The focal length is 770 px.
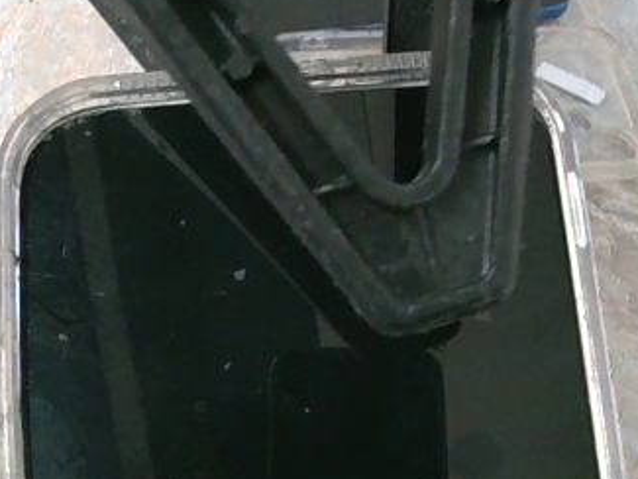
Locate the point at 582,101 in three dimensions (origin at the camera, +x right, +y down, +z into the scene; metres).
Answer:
(0.110, -0.058, 0.326)

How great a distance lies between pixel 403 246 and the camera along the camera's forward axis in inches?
3.02

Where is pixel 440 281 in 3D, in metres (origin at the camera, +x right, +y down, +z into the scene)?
(0.012, 0.004, 0.077)

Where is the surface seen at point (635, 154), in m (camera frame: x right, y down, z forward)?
(0.128, -0.034, 0.313)

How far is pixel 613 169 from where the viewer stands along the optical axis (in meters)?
0.308

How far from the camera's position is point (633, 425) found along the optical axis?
251 mm

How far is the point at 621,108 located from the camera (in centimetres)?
32.6

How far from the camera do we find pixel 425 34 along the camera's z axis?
0.384ft

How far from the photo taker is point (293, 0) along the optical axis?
336 mm

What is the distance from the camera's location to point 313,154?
0.074 meters

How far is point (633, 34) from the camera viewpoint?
351 millimetres

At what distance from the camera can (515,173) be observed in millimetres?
76
